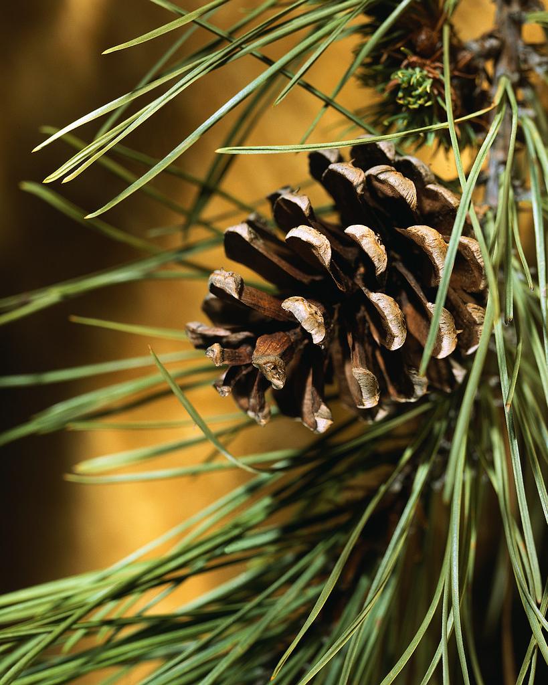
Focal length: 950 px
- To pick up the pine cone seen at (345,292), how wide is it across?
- The breadth of the pine cone seen at (345,292) is about 5.8 centimetres.
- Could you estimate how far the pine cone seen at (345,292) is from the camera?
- The camera depth at the pine cone seen at (345,292) is 18.1 centimetres.
